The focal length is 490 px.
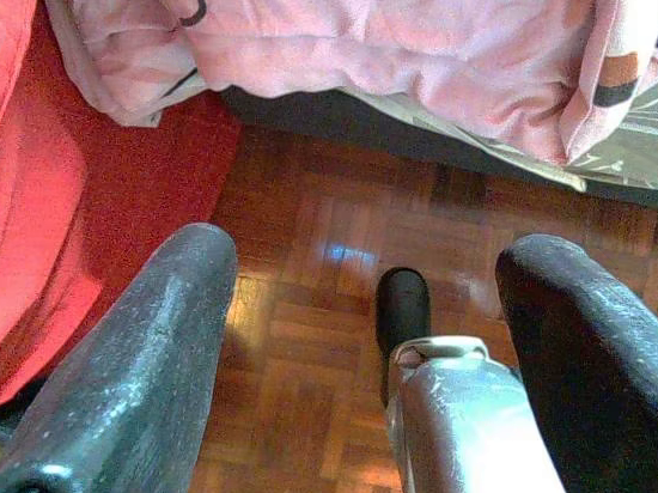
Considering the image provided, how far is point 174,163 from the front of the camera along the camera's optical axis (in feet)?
1.529

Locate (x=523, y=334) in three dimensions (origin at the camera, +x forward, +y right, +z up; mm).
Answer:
(92, 37, -17)

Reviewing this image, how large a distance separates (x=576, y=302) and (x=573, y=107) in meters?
0.198

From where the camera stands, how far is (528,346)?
0.090 metres

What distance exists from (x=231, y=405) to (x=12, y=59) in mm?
537

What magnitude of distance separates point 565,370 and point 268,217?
0.604m

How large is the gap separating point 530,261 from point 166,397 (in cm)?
6.7

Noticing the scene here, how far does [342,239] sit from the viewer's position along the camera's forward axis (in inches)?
26.17

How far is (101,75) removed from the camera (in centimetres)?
30.2

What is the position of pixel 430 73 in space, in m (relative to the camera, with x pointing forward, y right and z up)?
(0.266, 0.057, 0.098)

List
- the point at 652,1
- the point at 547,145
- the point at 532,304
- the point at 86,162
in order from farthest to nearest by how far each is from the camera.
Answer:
the point at 86,162 → the point at 547,145 → the point at 652,1 → the point at 532,304

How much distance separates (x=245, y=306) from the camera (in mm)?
664

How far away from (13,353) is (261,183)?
381 millimetres

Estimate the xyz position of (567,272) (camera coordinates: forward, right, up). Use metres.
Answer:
(0.079, 0.039, -0.004)

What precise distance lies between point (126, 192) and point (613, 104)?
0.351 meters

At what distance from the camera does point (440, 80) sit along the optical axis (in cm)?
26.9

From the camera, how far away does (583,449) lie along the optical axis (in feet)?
0.233

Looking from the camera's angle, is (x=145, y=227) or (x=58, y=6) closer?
(x=58, y=6)

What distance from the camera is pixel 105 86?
30.8 centimetres

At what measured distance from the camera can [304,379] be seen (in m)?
0.663

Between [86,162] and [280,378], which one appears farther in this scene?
[280,378]

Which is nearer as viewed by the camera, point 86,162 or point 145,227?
point 86,162

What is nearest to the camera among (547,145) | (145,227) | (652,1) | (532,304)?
(532,304)
